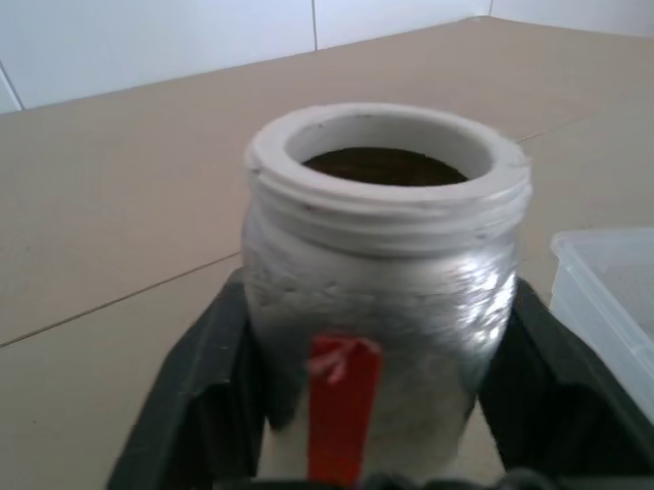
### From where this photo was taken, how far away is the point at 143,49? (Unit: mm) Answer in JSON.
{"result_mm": 504}

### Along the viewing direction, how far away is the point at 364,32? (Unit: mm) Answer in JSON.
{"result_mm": 655}

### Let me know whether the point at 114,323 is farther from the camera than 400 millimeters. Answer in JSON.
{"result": false}

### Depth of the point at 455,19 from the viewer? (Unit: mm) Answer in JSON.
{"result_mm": 744}

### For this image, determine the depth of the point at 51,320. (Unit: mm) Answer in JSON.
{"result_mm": 189}

